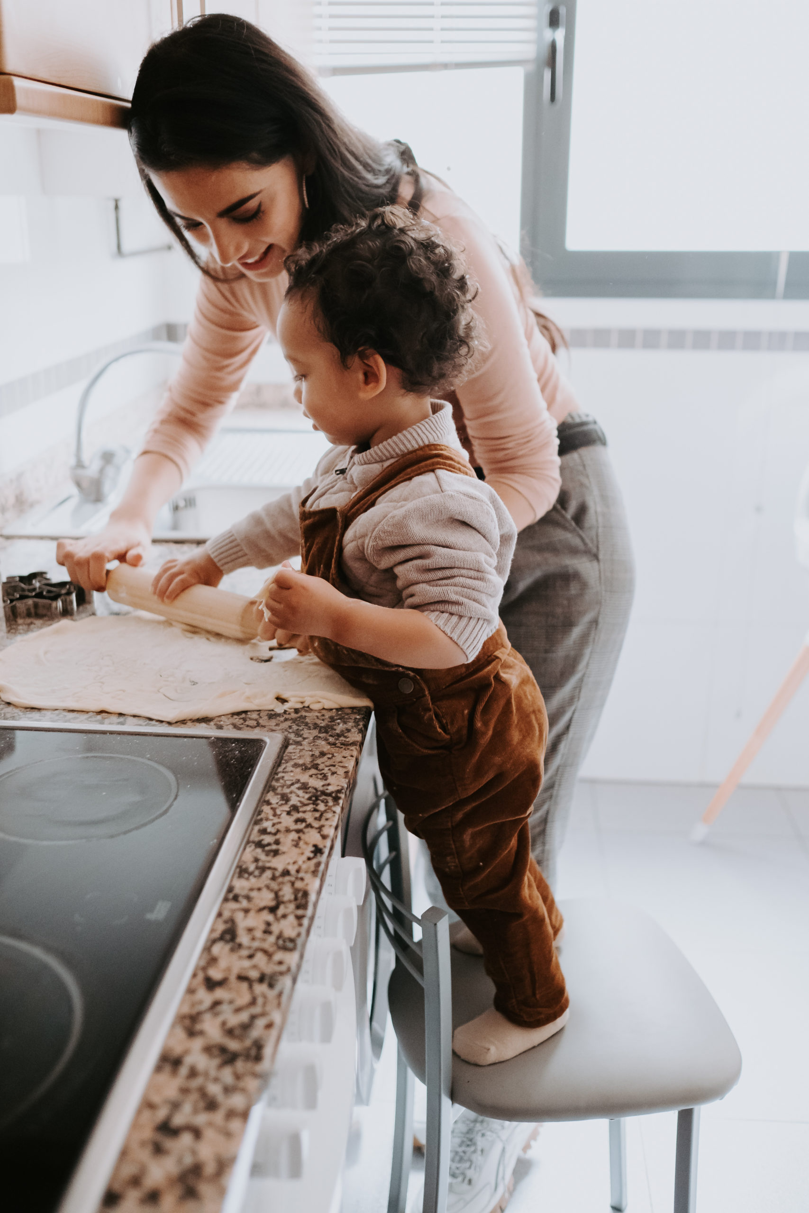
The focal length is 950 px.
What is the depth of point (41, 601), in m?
1.156
